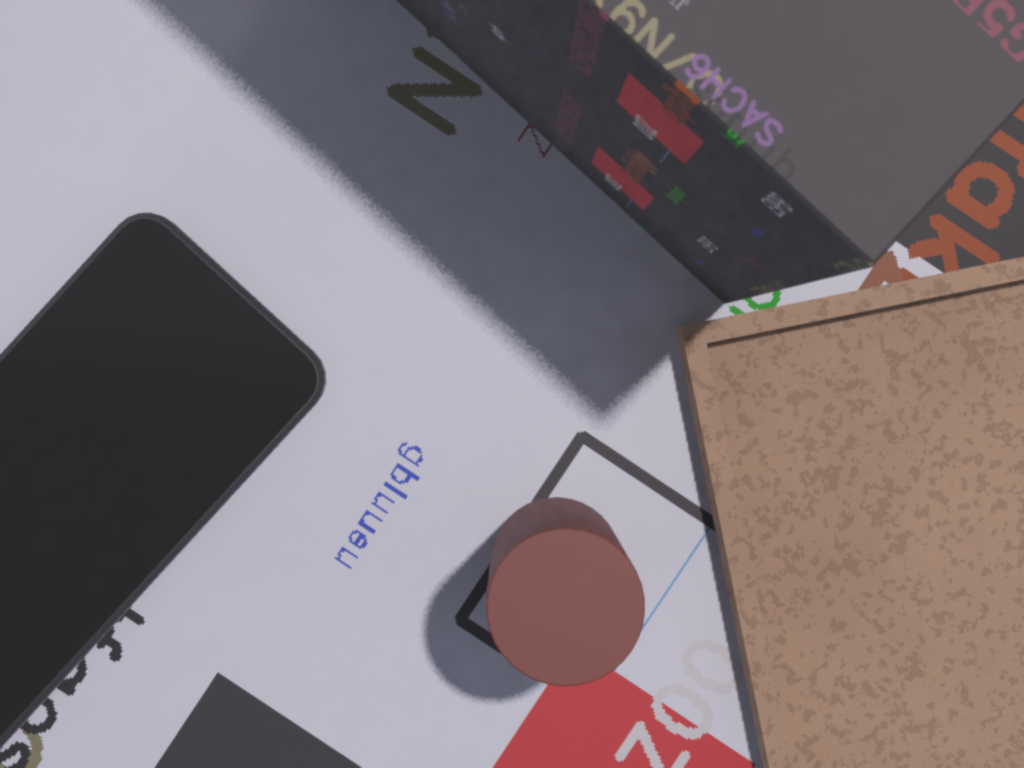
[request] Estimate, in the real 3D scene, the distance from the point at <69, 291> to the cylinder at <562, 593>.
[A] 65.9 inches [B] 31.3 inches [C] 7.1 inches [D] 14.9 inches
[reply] C
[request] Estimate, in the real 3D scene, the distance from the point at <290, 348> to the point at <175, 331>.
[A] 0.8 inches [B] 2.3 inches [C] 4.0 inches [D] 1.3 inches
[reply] D
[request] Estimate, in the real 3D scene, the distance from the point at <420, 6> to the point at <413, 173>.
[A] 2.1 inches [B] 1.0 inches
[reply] A
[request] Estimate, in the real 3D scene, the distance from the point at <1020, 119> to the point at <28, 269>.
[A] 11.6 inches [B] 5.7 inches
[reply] A
